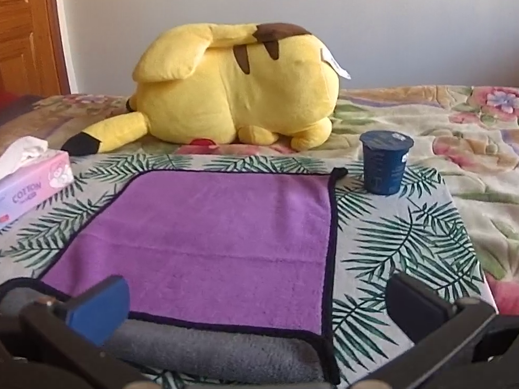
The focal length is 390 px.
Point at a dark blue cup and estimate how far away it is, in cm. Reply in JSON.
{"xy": [383, 148], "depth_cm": 44.1}
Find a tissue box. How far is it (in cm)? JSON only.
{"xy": [28, 186], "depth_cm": 46.2}
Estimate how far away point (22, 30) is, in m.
1.465
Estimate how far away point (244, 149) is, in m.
0.659
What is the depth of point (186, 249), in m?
0.382
